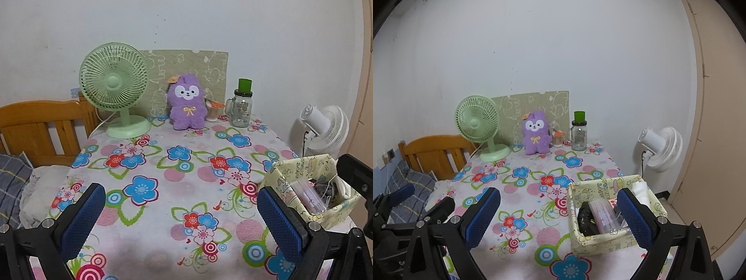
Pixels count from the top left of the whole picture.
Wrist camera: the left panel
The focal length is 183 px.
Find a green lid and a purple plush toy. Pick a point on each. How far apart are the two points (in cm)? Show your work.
Green lid: at (244, 85), depth ~ 63.4 cm
Purple plush toy: at (186, 105), depth ~ 65.7 cm
Offset across the image ~ 23.0 cm
Depth offset = 65.7 - 63.4 = 2.3 cm
Distance = sqrt(offset across the image**2 + depth offset**2) = sqrt(23.0**2 + 2.3**2) = 23.1 cm
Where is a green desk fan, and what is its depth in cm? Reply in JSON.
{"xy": [116, 91], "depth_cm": 49.9}
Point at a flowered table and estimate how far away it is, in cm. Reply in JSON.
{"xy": [166, 192], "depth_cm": 39.9}
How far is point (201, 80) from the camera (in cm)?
74.3
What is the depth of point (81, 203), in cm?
8.3
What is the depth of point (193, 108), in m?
0.658
